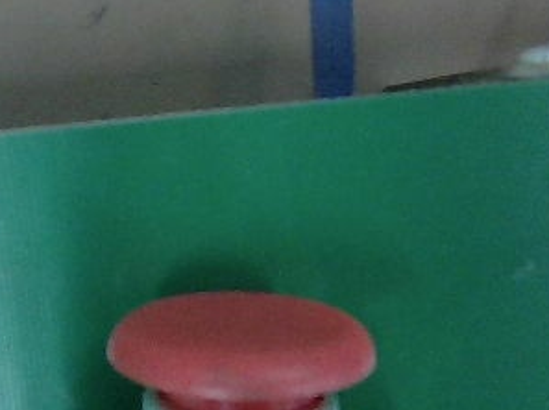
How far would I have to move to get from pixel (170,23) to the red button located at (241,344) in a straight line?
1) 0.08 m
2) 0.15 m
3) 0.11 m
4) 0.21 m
3
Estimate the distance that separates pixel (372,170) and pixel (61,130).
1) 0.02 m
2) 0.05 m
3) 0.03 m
2
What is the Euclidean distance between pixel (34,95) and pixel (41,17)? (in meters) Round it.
0.02 m
